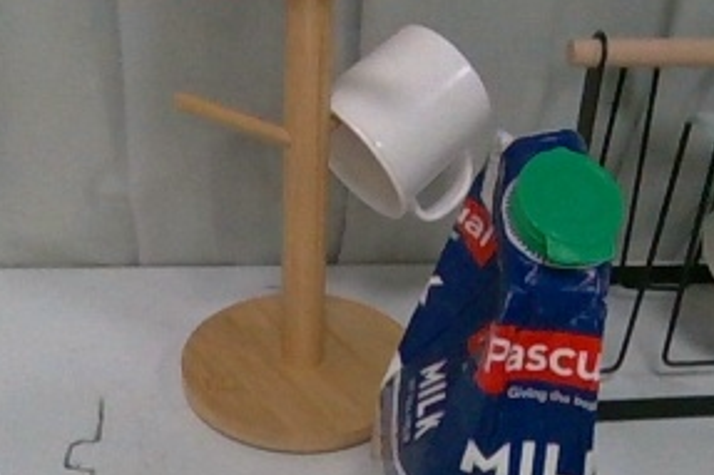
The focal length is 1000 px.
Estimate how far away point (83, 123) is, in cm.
54.4
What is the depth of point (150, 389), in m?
0.52
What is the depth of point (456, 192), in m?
0.51
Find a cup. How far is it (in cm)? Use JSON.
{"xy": [409, 108], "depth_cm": 45.3}
